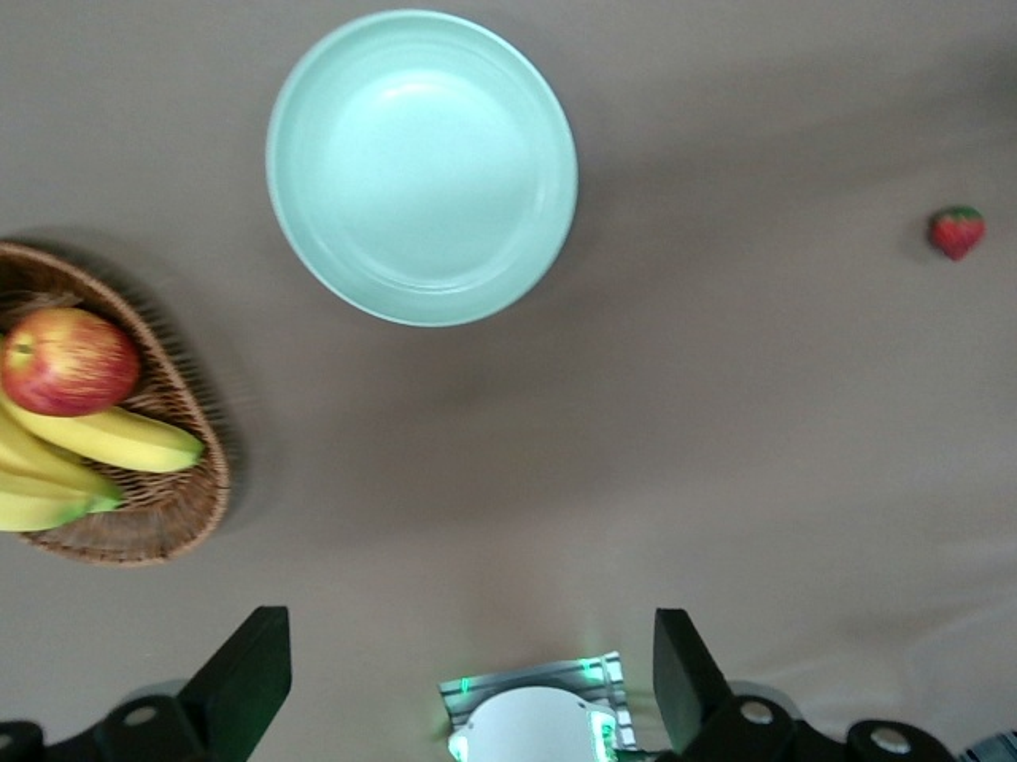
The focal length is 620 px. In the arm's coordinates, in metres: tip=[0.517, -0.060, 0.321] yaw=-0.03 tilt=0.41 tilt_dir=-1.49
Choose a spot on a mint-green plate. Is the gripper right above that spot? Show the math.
Mint-green plate: pixel (420, 167)
Going straight down, the gripper lands at: (475, 263)
Error right in the picture ≈ -0.034 m
Error up in the picture ≈ 0.067 m
Picture right, in the arm's axes = (cos(yaw), sin(yaw)) = (cos(-0.03), sin(-0.03)) = (1.000, -0.030)
Picture up, in the arm's axes = (-sin(yaw), cos(yaw)) = (0.030, 1.000)
Move = error right × picture right + error up × picture up = -0.034 × (1.000, -0.030) + 0.067 × (0.030, 1.000) = (-0.032, 0.068) m
New position = tip + move = (0.517, -0.060) + (-0.032, 0.068) = (0.485, 0.008) m
Distance to move = √((-0.032)² + 0.068²) = 0.075 m
Lined up (within 0.02 m)? 0.075 ≥ 0.02, so no
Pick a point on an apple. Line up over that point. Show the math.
Apple: pixel (65, 361)
Going straight down, the gripper lands at: (475, 263)
Error right in the picture ≈ -0.266 m
Error up in the picture ≈ -0.034 m
Picture right, in the arm's axes = (cos(yaw), sin(yaw)) = (cos(-0.03), sin(-0.03)) = (1.000, -0.030)
Picture up, in the arm's axes = (-sin(yaw), cos(yaw)) = (0.030, 1.000)
Move = error right × picture right + error up × picture up = -0.266 × (1.000, -0.030) + (-0.034) × (0.030, 1.000) = (-0.267, -0.026) m
New position = tip + move = (0.517, -0.060) + (-0.267, -0.026) = (0.250, -0.086) m
Distance to move = √((-0.267)² + (-0.026)²) = 0.268 m
Lined up before the move (within 0.02 m)? 0.268 ≥ 0.02, so no
